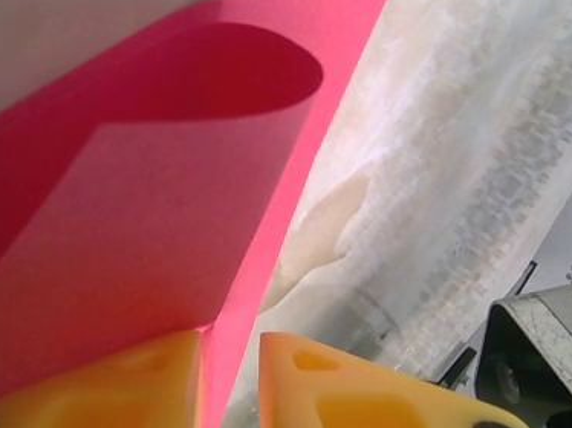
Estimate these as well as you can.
Operator: Robot, how far are your fingertips from the paper @ (129, 226)? Give it in cm.
Robot: 4.0
